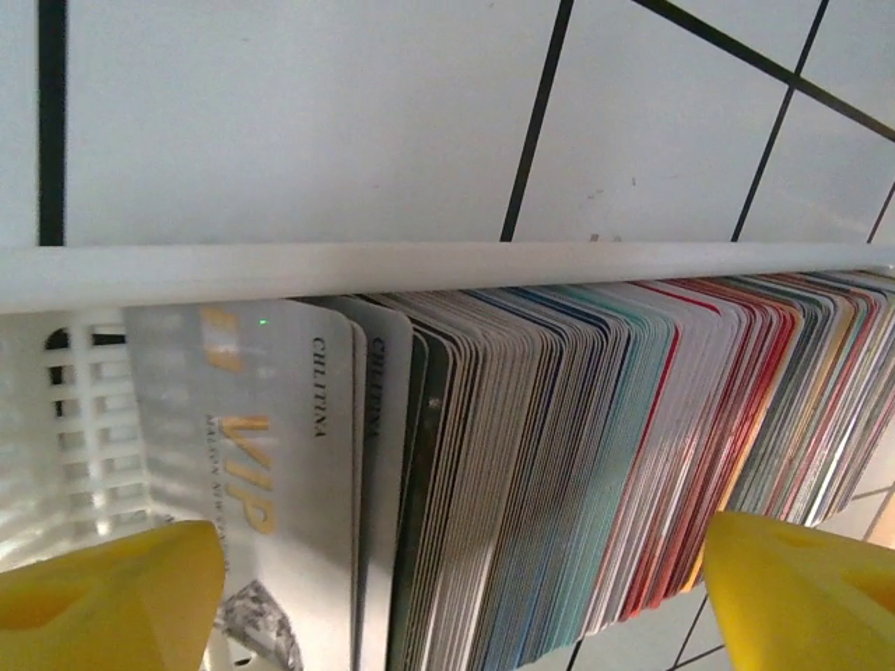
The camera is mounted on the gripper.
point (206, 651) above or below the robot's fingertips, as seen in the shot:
Below.
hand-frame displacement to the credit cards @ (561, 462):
1.9 cm to the right, then 0.7 cm up, then 1.3 cm forward.
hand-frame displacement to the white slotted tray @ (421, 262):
0.6 cm to the left, then 4.4 cm up, then 1.8 cm forward.
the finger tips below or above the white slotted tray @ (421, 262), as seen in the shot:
Below.
